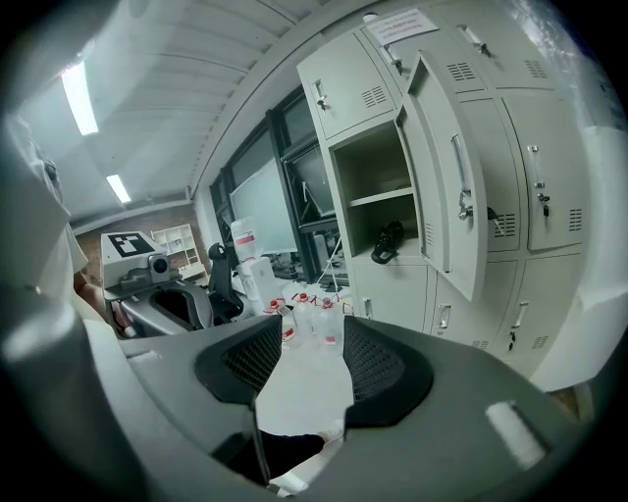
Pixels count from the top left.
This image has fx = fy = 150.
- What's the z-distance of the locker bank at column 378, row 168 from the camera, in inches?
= 27.8
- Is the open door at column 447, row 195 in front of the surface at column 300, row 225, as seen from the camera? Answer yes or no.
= Yes
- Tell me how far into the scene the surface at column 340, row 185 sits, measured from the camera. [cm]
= 51.4
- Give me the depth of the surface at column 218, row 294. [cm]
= 159.1
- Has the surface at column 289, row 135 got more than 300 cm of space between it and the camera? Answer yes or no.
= No
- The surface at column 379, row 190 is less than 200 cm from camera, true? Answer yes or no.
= Yes
